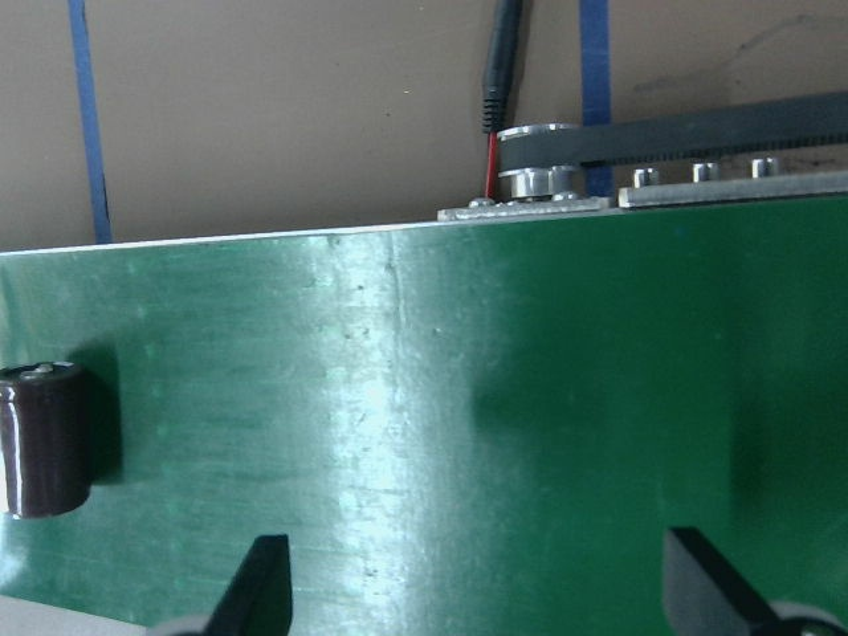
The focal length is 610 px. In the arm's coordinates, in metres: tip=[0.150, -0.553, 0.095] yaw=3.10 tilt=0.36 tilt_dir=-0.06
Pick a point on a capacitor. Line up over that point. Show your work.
Capacitor: pixel (45, 471)
Where the gripper would land: (498, 505)
Error right in the picture: about -0.167 m
Error up in the picture: about -0.002 m
Picture right, in the arm's axes = (cos(yaw), sin(yaw)) = (cos(3.10), sin(3.10)) = (-0.999, 0.042)
Picture up, in the arm's axes = (-sin(yaw), cos(yaw)) = (-0.042, -0.999)
Move = error right * picture right + error up * picture up = -0.167 * (-0.999, 0.042) + (-0.002) * (-0.042, -0.999) = (0.167, -0.005) m
New position = tip + move = (0.150, -0.553) + (0.167, -0.005) = (0.317, -0.558) m
Length of the move = sqrt(0.167^2 + (-0.005)^2) = 0.167 m
Lined up before the move (within 0.02 m)? 0.167 >= 0.02, so no
